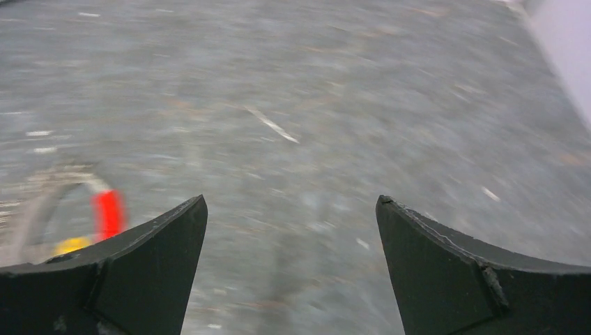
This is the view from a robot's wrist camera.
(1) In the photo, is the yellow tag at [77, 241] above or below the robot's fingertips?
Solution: Below.
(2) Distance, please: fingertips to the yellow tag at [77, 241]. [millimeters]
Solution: Approx. 205 mm.
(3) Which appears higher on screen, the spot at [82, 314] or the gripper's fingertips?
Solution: The gripper's fingertips.
